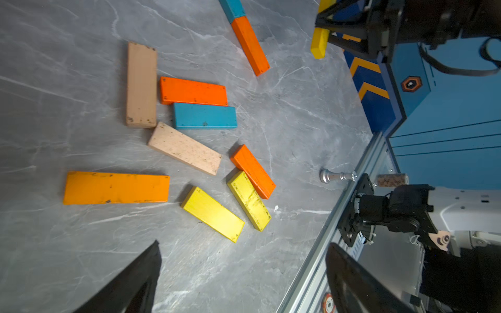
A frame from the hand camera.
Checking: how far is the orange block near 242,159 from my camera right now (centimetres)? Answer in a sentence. The range from the camera to the orange block near 242,159 is 26.0 cm.
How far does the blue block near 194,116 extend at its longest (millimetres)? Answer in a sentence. The longest measurement of the blue block near 194,116 is around 86 mm.
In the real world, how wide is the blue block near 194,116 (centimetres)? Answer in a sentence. Width-wise, the blue block near 194,116 comes in at 3.1 cm.
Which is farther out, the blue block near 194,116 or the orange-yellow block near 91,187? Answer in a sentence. Between the blue block near 194,116 and the orange-yellow block near 91,187, the greater distance from the camera belongs to the blue block.
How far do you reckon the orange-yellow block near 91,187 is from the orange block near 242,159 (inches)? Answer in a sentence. The segment joining the orange-yellow block near 91,187 and the orange block near 242,159 has a length of 6.7 in.
